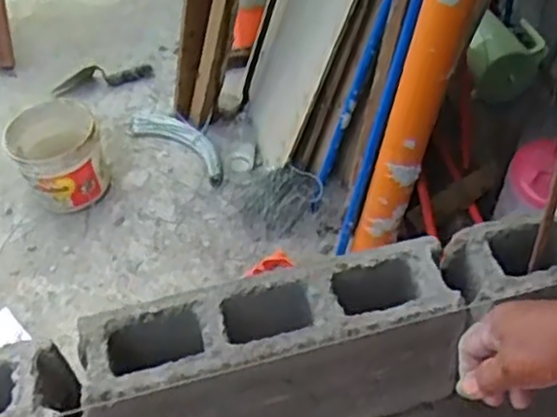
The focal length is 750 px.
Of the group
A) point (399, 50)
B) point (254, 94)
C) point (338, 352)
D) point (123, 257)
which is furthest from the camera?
point (254, 94)

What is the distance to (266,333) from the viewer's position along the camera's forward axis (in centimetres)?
77.3

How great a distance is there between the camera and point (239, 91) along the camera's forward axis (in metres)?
2.079

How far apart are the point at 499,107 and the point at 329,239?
1.744ft

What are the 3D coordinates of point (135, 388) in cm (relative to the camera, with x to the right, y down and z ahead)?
(-13.3, 16.7, 73.7)

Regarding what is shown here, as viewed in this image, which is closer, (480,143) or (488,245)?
(488,245)

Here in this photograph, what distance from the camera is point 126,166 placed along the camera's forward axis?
195.2 centimetres

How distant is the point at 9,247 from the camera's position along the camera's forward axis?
1798 millimetres

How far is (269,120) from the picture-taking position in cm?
191.1

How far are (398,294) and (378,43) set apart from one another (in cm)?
77.3

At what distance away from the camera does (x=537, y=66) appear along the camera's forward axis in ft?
5.787

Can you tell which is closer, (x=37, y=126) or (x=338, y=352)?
(x=338, y=352)

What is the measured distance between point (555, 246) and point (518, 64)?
1052 mm

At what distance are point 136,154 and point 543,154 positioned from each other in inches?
41.38

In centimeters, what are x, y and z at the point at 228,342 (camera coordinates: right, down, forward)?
(-4.7, 13.0, 76.0)

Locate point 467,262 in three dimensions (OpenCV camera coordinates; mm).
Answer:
(205, 58, 809)

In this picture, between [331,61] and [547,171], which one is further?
[331,61]

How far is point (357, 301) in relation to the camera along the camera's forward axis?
78.2 cm

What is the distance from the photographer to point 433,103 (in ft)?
4.413

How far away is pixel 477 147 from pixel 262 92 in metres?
0.588

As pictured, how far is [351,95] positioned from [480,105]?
1.330ft

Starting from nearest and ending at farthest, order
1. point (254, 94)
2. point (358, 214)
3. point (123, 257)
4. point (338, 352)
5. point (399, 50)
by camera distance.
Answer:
point (338, 352), point (399, 50), point (358, 214), point (123, 257), point (254, 94)

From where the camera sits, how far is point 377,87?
152.0 centimetres
